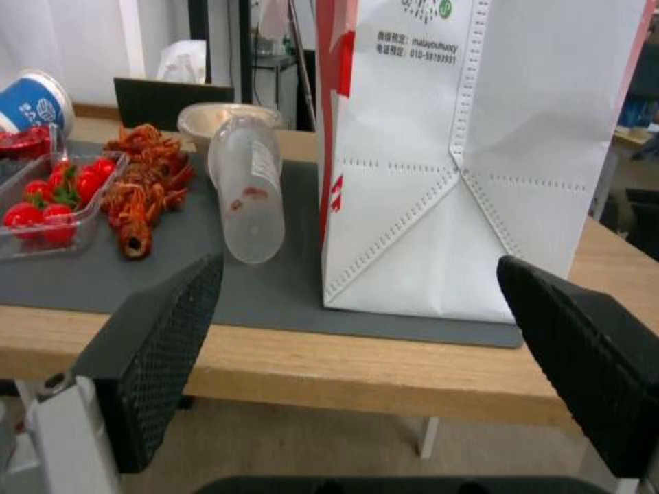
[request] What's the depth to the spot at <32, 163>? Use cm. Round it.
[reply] 40 cm
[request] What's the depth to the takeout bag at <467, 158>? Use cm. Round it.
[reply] 24 cm
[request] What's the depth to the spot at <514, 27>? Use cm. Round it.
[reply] 21 cm
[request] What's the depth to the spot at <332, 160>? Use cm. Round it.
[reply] 24 cm
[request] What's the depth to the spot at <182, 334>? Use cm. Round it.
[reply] 9 cm
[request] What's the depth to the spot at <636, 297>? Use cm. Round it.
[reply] 33 cm
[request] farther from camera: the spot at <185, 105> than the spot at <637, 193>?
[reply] Nope
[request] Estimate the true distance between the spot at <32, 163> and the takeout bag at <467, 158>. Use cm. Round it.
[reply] 49 cm
